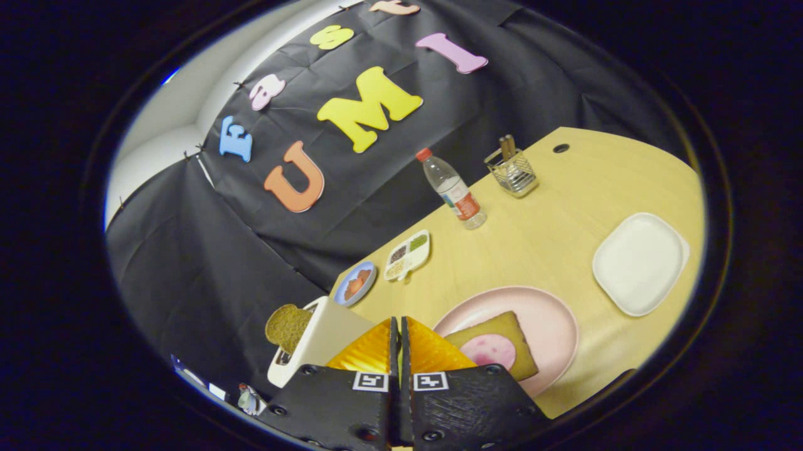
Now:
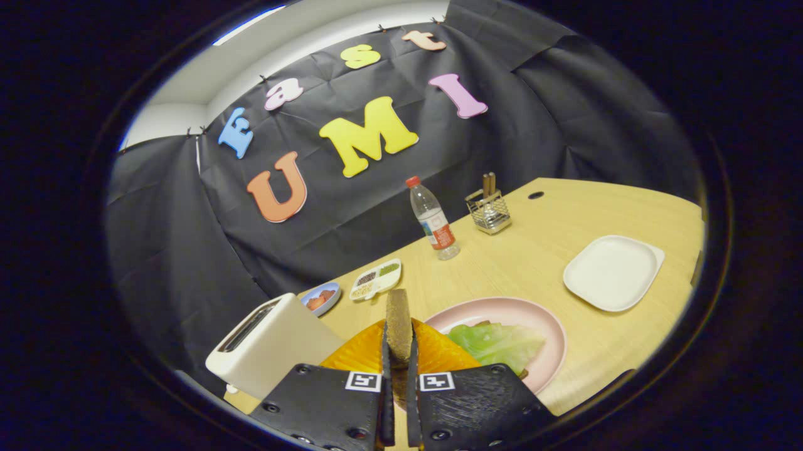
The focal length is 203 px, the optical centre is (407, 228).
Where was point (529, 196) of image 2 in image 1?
[554, 150]
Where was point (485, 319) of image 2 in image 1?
[509, 309]
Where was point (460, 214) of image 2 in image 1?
[483, 173]
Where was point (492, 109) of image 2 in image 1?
[492, 61]
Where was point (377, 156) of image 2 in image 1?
[385, 126]
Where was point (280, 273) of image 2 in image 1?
[319, 257]
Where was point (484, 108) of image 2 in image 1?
[484, 61]
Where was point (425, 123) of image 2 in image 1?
[425, 84]
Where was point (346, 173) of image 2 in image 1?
[357, 149]
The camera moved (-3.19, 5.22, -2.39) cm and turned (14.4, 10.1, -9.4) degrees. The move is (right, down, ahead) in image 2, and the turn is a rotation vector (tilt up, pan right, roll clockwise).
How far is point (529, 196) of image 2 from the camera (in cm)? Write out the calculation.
In image 1: (554, 150)
Lens distortion: too large to triangulate
Estimated depth: about 66.8 cm
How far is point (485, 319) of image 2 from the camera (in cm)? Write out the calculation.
In image 1: (509, 309)
Lens distortion: too large to triangulate
Estimated depth: about 23.2 cm
